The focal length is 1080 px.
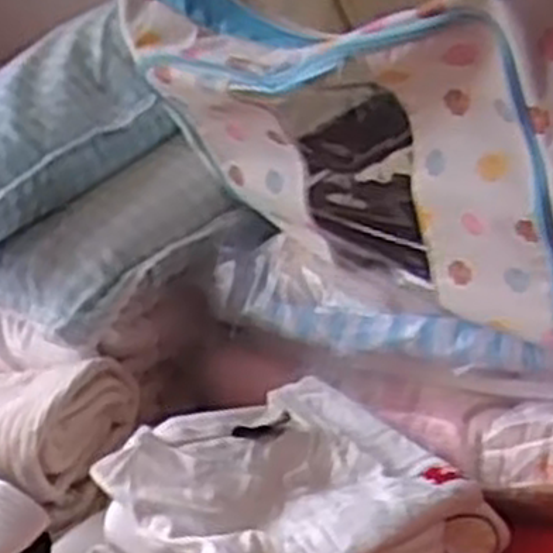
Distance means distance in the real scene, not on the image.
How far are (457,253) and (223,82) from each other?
0.752 feet

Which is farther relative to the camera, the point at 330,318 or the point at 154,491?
the point at 330,318

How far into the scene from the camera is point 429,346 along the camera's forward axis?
3.110 ft

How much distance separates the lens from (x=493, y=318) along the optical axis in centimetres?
85.8

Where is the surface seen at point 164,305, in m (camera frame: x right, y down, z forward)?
(-0.110, 0.030, 1.099)

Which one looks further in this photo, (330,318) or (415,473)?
(330,318)

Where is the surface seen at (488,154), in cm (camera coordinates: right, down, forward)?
(15.6, -9.0, 79.3)

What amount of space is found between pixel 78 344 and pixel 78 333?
0.01 metres

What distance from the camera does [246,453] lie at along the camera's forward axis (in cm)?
87.1

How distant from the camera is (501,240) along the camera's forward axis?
0.81m

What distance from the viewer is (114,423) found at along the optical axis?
1.04 metres

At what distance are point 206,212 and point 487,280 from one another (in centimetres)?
34.3

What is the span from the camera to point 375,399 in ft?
3.27

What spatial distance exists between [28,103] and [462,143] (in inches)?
19.29

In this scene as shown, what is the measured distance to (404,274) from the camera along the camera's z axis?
956mm

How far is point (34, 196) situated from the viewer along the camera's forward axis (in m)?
1.06

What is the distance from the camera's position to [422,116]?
840 millimetres

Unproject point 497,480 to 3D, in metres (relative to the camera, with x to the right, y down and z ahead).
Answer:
(0.188, 0.174, 0.903)

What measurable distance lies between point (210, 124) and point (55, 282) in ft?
0.66

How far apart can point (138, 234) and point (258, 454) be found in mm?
272
